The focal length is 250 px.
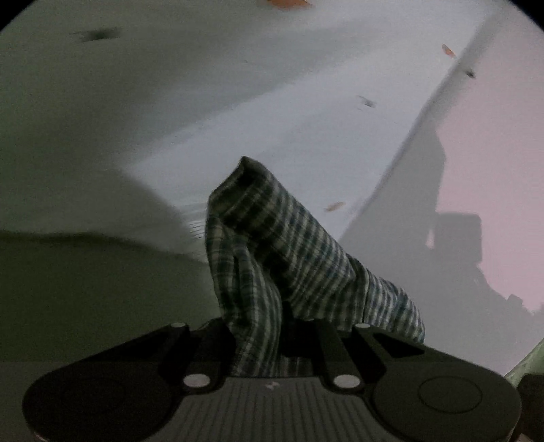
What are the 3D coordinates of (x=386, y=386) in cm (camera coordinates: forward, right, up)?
(5.4, 2.9, -3.8)

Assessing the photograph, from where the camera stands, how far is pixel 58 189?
224 mm

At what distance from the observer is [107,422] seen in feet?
0.121

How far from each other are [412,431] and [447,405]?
0.53 inches

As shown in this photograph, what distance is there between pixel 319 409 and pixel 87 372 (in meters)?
0.065

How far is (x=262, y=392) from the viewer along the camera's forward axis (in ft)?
0.183

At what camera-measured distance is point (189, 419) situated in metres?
0.045

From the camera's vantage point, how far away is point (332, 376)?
61 mm

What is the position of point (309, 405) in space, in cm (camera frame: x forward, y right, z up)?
(5.1, 0.9, -3.9)

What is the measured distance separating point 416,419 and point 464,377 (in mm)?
24

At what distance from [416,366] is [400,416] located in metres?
0.021

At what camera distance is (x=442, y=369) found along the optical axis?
55 millimetres

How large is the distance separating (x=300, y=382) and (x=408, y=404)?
0.096ft

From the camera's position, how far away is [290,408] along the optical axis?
0.050m

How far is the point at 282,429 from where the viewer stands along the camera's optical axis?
0.044 metres

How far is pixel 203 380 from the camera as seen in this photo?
59mm

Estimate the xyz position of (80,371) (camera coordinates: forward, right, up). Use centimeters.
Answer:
(5.1, -5.7, -3.8)
